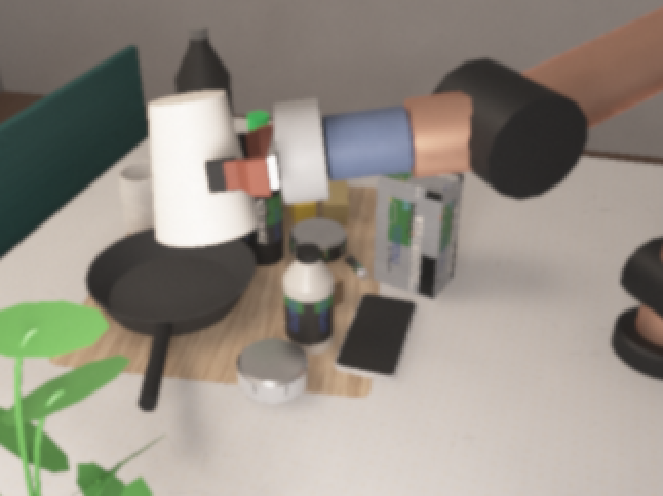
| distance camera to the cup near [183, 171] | 57 centimetres |
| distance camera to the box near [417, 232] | 101 centimetres |
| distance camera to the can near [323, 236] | 113 centimetres |
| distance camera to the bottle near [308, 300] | 91 centimetres |
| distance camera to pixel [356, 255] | 115 centimetres |
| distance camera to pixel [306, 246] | 91 centimetres |
